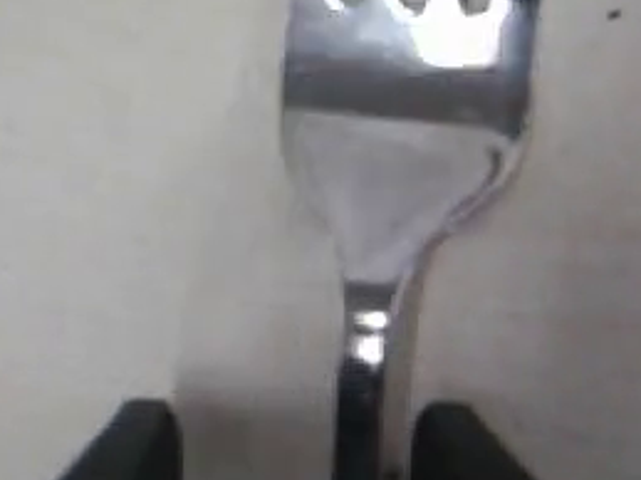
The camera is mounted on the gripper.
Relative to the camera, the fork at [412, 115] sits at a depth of 12.4cm.
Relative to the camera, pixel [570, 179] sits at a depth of 12.2cm.
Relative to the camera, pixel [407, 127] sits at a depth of 12.4cm.
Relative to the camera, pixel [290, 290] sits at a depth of 12.9cm.
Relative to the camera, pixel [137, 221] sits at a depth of 13.2cm.
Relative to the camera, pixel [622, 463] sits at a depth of 12.3cm.
